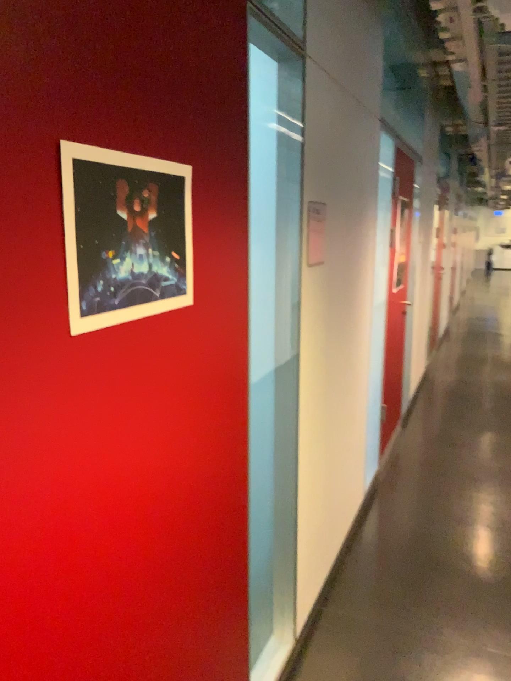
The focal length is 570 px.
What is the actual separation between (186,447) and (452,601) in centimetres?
188

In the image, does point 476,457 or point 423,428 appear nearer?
point 476,457

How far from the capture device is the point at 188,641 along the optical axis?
4.30ft

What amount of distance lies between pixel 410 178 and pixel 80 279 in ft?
10.6

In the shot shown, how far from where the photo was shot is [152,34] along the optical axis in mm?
1004

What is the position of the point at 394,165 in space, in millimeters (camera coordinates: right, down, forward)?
(862, -1040, 3533)

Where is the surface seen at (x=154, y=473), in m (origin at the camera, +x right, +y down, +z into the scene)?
(-0.20, 0.27, 1.12)

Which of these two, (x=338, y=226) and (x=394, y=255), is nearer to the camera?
(x=338, y=226)

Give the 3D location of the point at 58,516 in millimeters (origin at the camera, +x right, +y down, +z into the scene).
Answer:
(-296, 277, 863)

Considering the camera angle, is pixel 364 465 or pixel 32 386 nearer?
pixel 32 386

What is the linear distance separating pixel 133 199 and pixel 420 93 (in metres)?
4.59

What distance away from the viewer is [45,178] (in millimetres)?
786

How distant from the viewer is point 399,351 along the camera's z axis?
13.3ft

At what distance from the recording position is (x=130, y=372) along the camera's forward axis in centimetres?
101

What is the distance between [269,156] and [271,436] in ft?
3.12

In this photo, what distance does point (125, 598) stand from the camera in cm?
106

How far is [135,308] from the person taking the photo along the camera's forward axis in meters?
1.01

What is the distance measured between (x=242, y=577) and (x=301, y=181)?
4.06 feet

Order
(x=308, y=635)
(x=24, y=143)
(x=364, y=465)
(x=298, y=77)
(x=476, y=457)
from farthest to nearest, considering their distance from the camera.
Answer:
(x=476, y=457), (x=364, y=465), (x=308, y=635), (x=298, y=77), (x=24, y=143)

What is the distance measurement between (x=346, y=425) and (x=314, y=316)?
1.03 metres

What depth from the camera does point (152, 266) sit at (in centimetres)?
105

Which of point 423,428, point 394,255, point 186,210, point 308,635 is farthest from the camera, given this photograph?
point 423,428

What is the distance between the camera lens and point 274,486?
2070 millimetres
